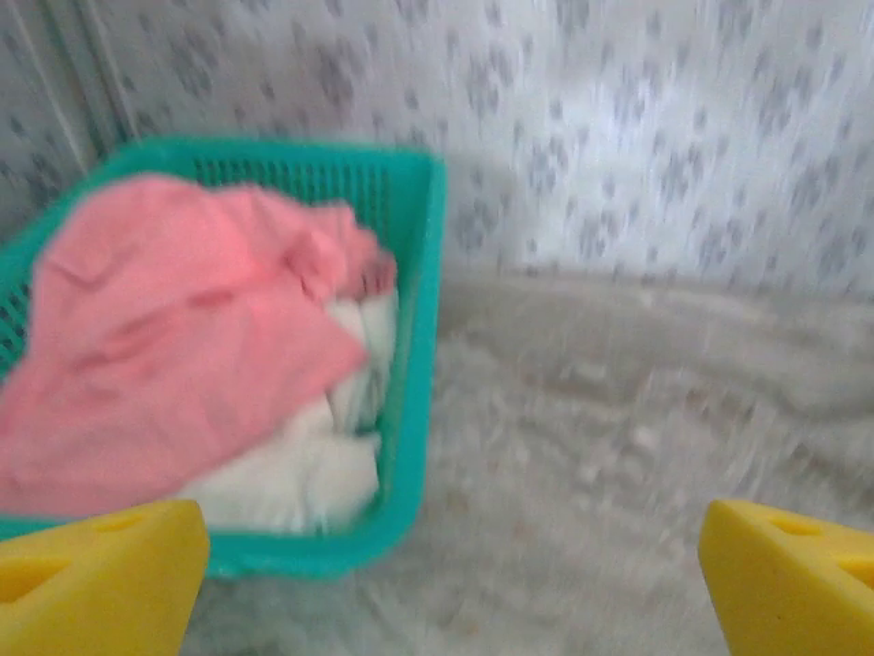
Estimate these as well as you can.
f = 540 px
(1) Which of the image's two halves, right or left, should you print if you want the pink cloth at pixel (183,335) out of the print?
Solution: right
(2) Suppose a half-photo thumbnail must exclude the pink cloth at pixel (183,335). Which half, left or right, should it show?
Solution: right
